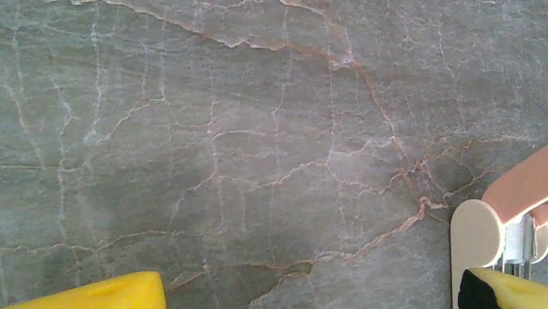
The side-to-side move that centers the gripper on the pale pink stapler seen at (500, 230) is 0.069 m right.
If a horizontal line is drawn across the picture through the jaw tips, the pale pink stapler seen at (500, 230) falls above it.
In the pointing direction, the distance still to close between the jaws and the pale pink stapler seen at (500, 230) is 0.042 m.
